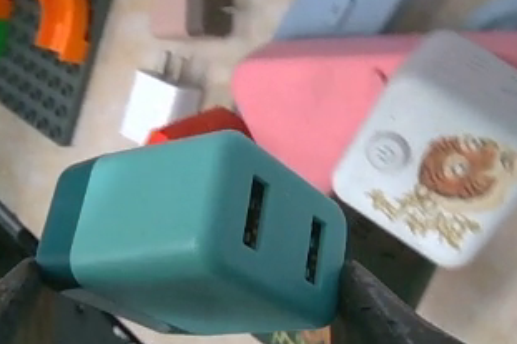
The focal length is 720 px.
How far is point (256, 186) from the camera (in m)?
0.123
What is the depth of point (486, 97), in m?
0.232
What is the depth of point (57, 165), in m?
0.536
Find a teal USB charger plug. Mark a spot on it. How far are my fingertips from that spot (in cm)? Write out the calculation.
Where the fingertips would meet: pixel (198, 275), depth ≈ 14.9 cm
Teal USB charger plug: pixel (190, 236), depth ≈ 11.1 cm
Forward = object depth - fingertip depth = 11.1 - 14.9 = -3.8 cm
Right of the fingertips ≈ 0.0 cm
Down from the fingertips ≈ -1.1 cm
Total distance = sqrt(forward^2 + right^2 + down^2) = sqrt((-3.8)^2 + 0.0^2 + (-1.1)^2) = 4.0 cm
